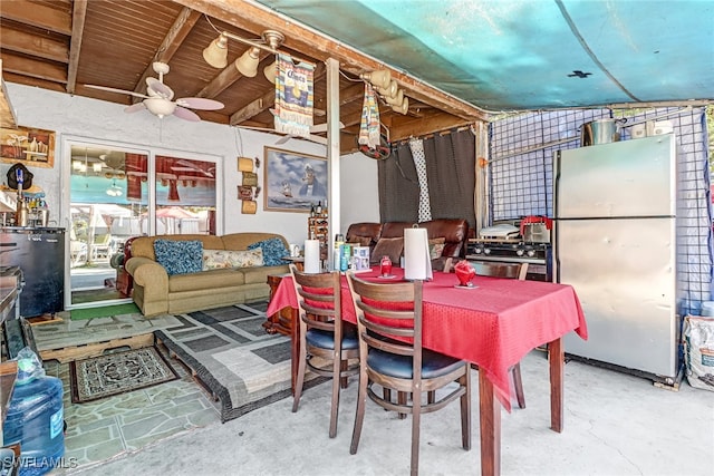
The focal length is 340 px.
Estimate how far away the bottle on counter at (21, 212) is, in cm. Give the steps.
Opposite edges: (22, 198), (22, 226)
Actual span ≈ 30.1 cm
Apparent span = 226 - 198 = 28 px
Depth = focal length × actual span / apparent span = 340 × 30.1 / 28 = 365.5 cm
